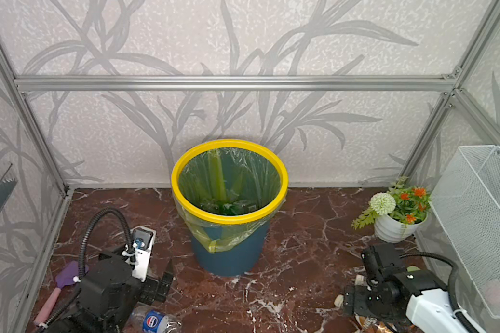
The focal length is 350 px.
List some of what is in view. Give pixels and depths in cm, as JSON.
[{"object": "aluminium frame crossbar", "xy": [48, 81], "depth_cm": 97.3}, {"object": "green plastic bin liner", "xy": [228, 181], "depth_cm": 100.9}, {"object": "blue bin yellow rim", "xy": [226, 192], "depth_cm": 103.6}, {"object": "potted artificial flower plant", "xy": [394, 213], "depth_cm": 99.9}]
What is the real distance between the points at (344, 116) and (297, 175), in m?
0.261
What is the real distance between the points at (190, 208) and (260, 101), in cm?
46.0
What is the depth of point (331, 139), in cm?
114.7
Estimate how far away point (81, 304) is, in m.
0.517
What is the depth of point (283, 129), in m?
1.124
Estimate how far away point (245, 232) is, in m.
0.802
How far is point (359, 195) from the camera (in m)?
1.231
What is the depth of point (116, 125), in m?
1.095
